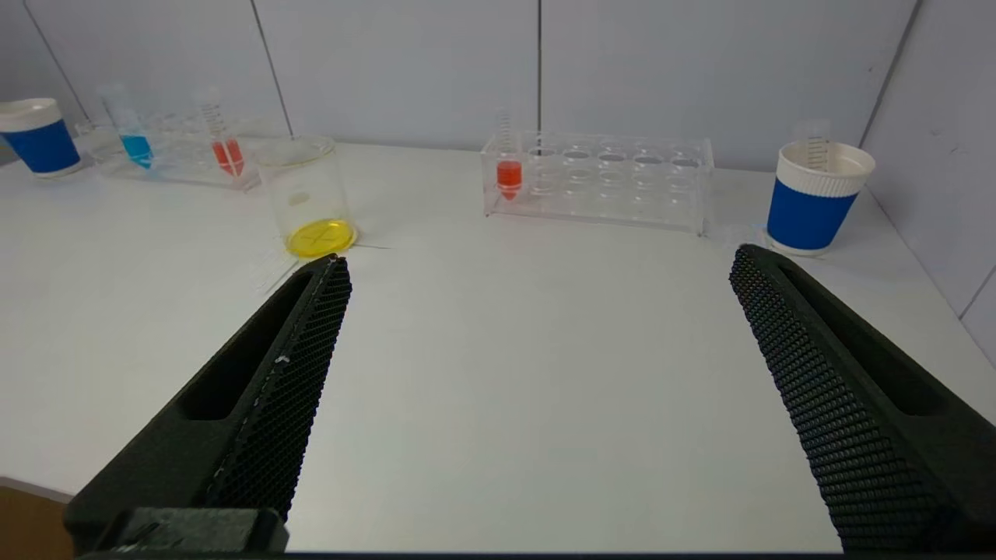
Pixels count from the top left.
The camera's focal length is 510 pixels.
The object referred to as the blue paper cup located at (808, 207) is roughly four inches long.
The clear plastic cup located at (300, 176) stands four inches high.
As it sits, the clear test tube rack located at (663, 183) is two inches tall.
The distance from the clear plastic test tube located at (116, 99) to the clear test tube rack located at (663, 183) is twenty-eight inches.
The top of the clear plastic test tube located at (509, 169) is three inches above the table.
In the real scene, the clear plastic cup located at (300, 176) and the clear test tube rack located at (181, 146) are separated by fourteen inches, point to point.
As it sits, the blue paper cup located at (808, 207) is four inches tall.
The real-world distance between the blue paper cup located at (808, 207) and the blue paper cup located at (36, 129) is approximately thirty-seven inches.
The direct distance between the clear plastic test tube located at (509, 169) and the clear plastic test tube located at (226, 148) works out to fourteen inches.
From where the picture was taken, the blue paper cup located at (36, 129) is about twenty-seven inches away.
